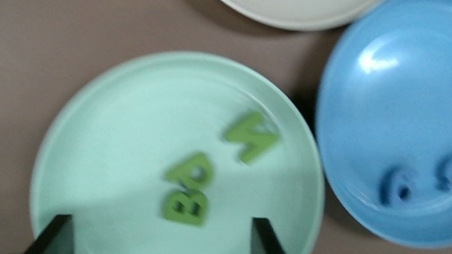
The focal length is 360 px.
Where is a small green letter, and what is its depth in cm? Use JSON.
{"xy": [257, 141], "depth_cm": 25.7}
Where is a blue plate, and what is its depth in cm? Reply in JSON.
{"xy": [395, 116], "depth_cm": 28.4}
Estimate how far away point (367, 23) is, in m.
0.258
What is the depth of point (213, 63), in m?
0.237
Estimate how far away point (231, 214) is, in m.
0.266
